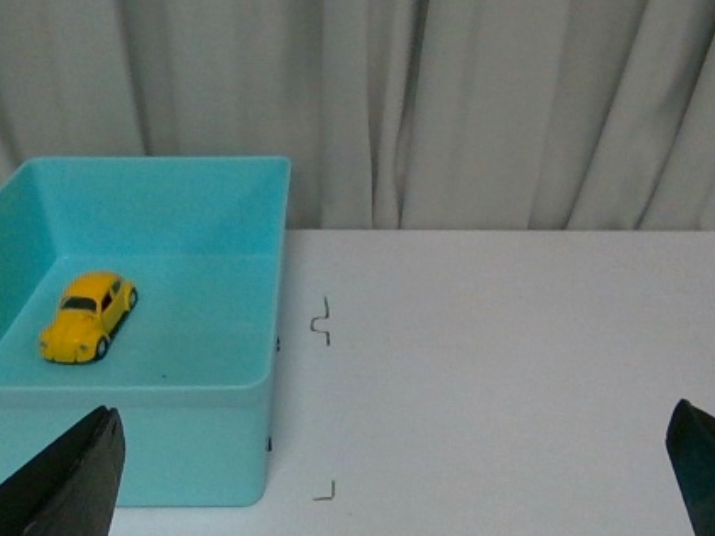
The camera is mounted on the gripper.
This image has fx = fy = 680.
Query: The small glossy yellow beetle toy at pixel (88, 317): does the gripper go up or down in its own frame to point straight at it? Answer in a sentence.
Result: To aim directly at the small glossy yellow beetle toy at pixel (88, 317), the end effector must shift, in its own frame, down.
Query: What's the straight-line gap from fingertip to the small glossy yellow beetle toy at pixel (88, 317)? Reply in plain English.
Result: Straight-line range from the fingertips to the small glossy yellow beetle toy at pixel (88, 317): 42.8 cm.
